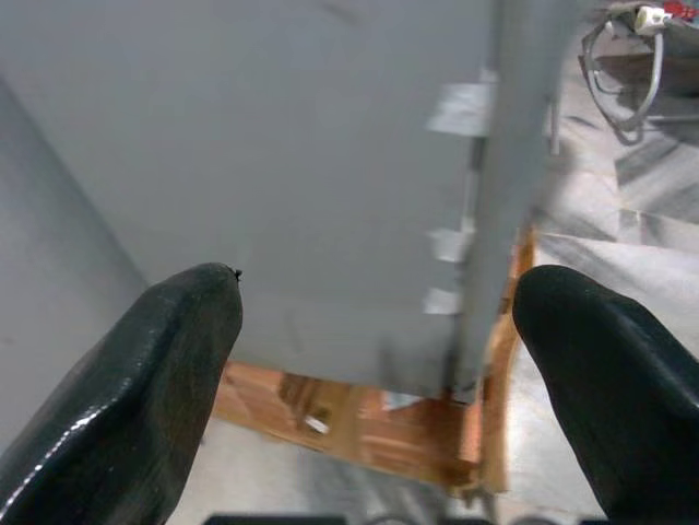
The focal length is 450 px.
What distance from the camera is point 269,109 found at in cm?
32.1

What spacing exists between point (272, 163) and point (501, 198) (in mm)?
179

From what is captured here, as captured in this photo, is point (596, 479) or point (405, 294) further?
point (405, 294)

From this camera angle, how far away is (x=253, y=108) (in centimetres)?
32.4

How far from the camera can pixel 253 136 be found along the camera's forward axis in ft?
1.12

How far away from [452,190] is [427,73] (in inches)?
3.48

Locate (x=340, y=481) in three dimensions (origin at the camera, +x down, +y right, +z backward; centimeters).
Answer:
(38.7, -2.0, -78.6)

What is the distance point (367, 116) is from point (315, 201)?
0.10 m

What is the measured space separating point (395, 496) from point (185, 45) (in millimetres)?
739

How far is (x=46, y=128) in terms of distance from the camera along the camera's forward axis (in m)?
0.42

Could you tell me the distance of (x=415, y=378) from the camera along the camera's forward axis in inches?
23.01

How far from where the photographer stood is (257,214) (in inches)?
16.18

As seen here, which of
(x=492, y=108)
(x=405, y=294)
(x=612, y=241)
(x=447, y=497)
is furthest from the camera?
(x=612, y=241)

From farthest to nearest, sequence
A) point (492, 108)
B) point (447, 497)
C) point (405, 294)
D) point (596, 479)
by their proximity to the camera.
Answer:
point (447, 497), point (405, 294), point (492, 108), point (596, 479)

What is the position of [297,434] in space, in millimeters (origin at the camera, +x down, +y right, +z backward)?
(315, -98, -815)

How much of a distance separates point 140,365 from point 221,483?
85.6 cm

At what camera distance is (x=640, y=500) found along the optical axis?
65 millimetres

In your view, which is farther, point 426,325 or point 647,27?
point 647,27

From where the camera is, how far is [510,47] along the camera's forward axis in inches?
9.71

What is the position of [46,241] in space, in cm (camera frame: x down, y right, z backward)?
(-2.4, -35.4, -51.6)

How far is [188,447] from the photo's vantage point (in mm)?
76

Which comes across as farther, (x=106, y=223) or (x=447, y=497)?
(x=447, y=497)

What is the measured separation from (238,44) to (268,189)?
0.12 meters
